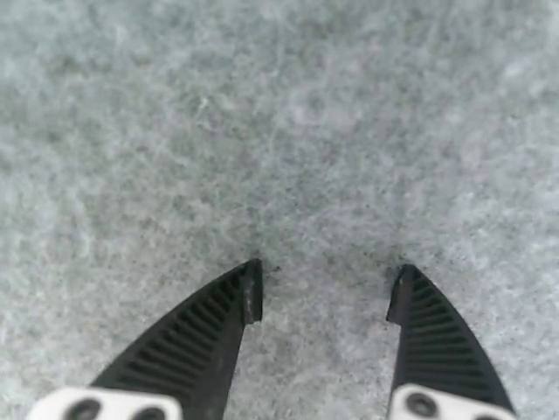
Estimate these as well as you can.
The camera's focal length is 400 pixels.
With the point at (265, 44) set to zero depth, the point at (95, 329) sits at 2.3 cm.
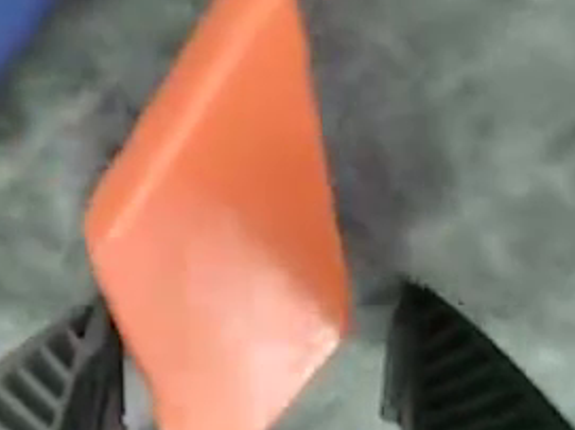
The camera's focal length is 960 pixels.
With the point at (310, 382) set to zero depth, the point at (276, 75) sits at -3.9 cm.
